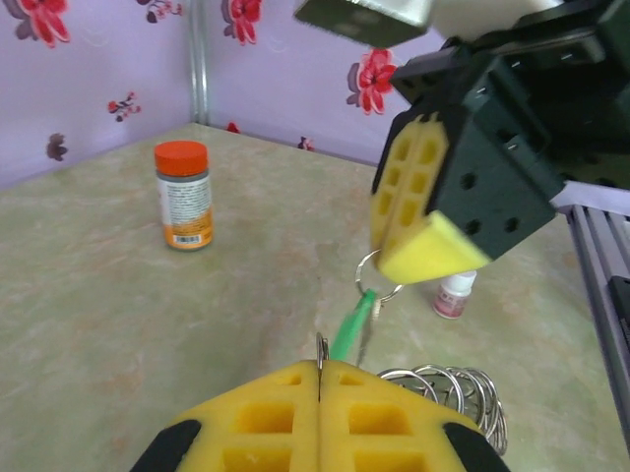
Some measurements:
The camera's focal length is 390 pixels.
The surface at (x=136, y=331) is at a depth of 323 millimetres.
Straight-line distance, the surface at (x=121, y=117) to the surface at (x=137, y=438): 579 millimetres.
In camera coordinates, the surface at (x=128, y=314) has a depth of 339 millimetres.
